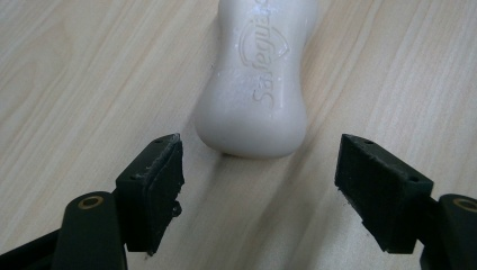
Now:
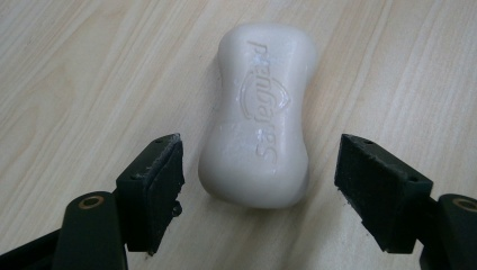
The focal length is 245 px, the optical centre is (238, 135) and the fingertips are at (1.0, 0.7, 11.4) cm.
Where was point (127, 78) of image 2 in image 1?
[127, 35]
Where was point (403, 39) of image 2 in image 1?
[407, 3]
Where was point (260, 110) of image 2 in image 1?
[259, 57]
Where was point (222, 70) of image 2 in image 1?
[222, 24]
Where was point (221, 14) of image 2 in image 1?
out of view
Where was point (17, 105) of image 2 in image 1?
[15, 60]
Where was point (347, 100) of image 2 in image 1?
[346, 61]
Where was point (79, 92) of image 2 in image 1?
[78, 49]
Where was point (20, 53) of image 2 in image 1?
[19, 8]
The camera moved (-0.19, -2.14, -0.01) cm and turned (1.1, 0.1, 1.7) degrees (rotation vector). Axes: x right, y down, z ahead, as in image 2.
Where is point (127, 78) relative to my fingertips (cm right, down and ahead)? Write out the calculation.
In image 1: (127, 35)
Lens distortion: small
Without the rotation = (127, 35) rotated by (-1.1, -0.1, -1.7) degrees = (124, 44)
Parallax in y = 44 - 78 = -34 px
Pixels from centre = 44 - 135 = -91 px
Depth = (focal length · move down - pixels from centre · move ahead) / parallax = (245 · (-2.14) - (-91) · (-0.01)) / (-34) = (-524.3 - 0.91) / (-34) = -525.21 / (-34) = 15.4 cm
Right of the camera = (x - centre x) · depth / focal length = (127 - 238) · 15.4 / 245 = -7.0 cm
Down from the camera = (y - centre y) · depth / focal length = (78 - 135) · 15.4 / 245 = -3.6 cm
From the fingertips = (right, down, depth) - fingertips = (-7.0, -3.6, 15.4) - (1.0, 0.7, 11.4) = (-8.0, -4.3, 4.0) cm
Between the fingers? no
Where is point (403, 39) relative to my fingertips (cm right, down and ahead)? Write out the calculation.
In image 1: (407, 3)
Lens distortion: small
Without the rotation = (407, 3) rotated by (-1.1, -0.1, -1.7) degrees = (401, 4)
Parallax in y = 4 - 39 = -35 px
Pixels from centre = 4 - 135 = -131 px
Depth = (focal length · move down - pixels from centre · move ahead) / parallax = (245 · (-2.14) - (-131) · (-0.01)) / (-35) = (-524.3 - 1.31) / (-35) = -525.61 / (-35) = 15.0 cm
Right of the camera = (x - centre x) · depth / focal length = (403 - 238) · 15.0 / 245 = 10.1 cm
Down from the camera = (y - centre y) · depth / focal length = (39 - 135) · 15.0 / 245 = -5.9 cm
From the fingertips = (right, down, depth) - fingertips = (10.1, -5.9, 15.0) - (1.0, 0.7, 11.4) = (9.1, -6.6, 3.6) cm
Between the fingers? no
